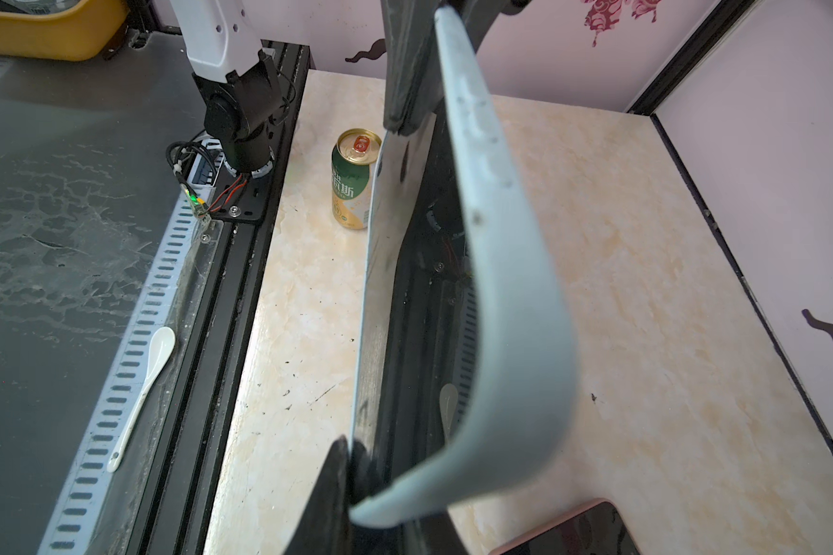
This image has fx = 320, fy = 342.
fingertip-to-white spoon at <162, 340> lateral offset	Left 22.1 cm
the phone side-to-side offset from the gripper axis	Right 20.5 cm
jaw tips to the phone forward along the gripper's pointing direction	10.1 cm
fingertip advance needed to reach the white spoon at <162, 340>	21.5 cm
